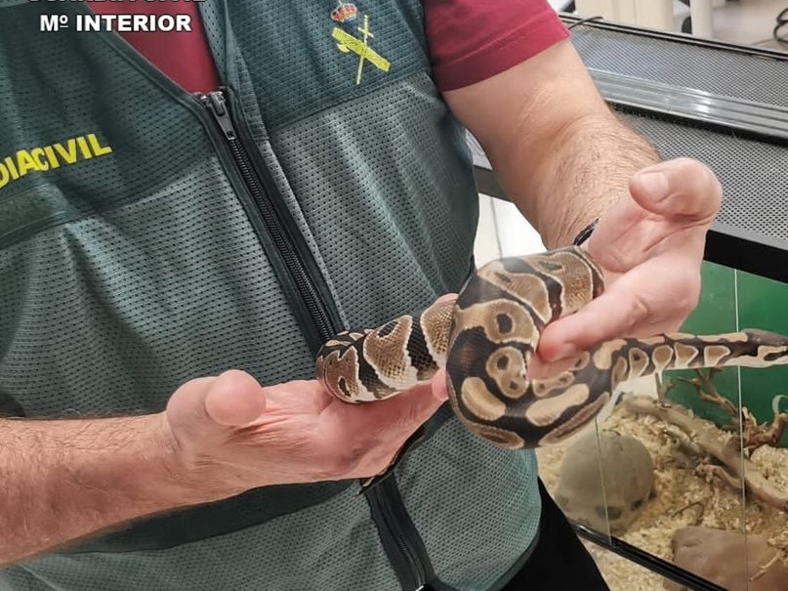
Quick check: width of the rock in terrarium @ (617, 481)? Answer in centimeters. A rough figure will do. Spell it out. Thirteen centimetres.
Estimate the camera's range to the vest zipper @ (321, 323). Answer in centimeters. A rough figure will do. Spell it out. One hundred twenty-six centimetres.
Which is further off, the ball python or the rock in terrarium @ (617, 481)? The rock in terrarium.
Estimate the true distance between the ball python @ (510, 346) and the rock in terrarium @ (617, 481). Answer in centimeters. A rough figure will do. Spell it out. Eighty-seven centimetres.
